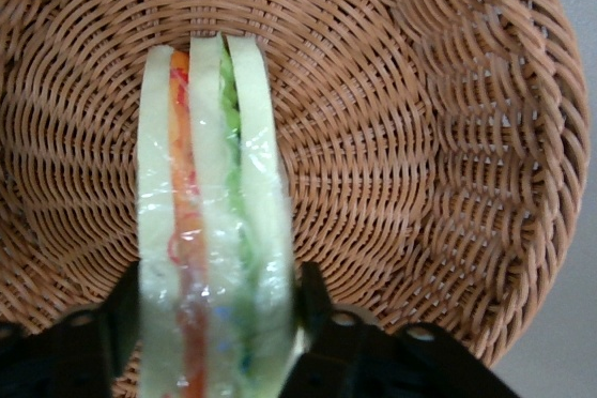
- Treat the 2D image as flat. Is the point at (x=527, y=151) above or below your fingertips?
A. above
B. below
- A
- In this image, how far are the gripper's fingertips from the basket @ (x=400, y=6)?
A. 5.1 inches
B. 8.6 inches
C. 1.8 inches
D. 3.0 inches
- A
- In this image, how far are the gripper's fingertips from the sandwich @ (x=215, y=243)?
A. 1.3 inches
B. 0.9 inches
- A
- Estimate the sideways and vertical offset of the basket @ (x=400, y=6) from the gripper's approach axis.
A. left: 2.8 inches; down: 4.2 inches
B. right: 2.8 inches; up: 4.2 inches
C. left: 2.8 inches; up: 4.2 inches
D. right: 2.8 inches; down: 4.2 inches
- B
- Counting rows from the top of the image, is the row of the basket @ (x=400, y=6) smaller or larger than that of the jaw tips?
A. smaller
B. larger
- A
